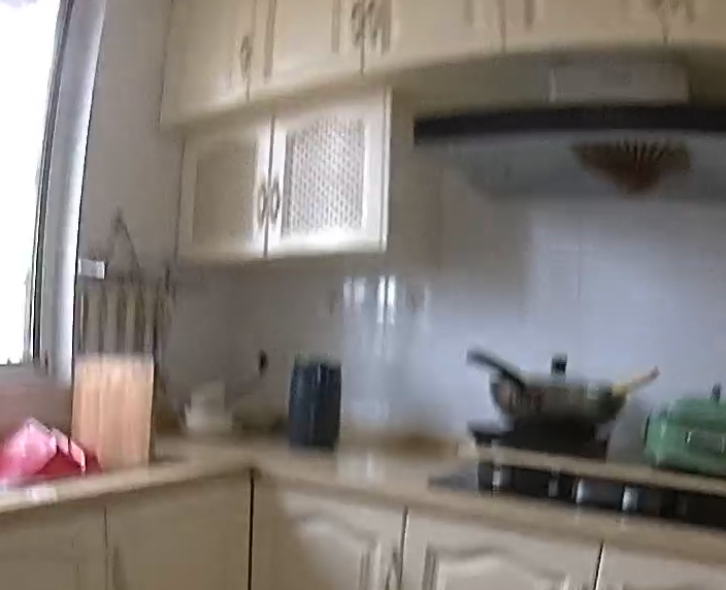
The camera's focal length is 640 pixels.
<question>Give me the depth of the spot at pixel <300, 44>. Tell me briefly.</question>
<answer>1.75 m, roughly.</answer>
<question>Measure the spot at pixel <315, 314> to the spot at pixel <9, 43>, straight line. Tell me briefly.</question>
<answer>approx 1.33 m</answer>
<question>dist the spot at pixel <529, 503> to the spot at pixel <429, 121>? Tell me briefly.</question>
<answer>About 0.86 m.</answer>
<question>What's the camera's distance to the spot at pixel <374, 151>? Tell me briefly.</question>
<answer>About 1.70 m from the camera.</answer>
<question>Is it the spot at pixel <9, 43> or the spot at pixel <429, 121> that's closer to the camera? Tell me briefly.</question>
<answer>The spot at pixel <429, 121>, by the look of it.</answer>
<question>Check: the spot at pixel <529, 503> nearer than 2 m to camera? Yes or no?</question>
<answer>yes</answer>
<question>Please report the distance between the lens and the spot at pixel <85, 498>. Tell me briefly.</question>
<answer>Somewhere near 1.03 m.</answer>
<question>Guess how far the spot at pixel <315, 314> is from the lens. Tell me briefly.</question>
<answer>It's roughly 2.08 m from the lens.</answer>
